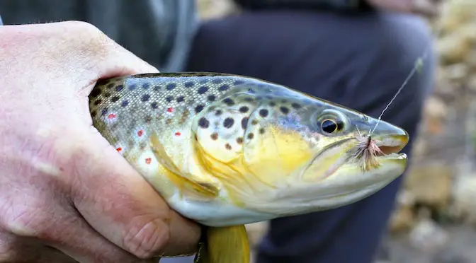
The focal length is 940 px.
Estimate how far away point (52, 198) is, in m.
0.365
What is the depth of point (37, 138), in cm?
36.0
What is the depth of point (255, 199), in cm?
36.5
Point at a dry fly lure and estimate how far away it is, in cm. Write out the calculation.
Pixel: (367, 153)
Opposite edges: (364, 136), (370, 169)
Size in pixels = sqrt((370 - 364)^2 + (169 - 136)^2) = 34 px
True size ≈ 1.3 cm
Depth = focal length * true size / size in pixels = 940 * 1.3 / 34 = 35.9 cm
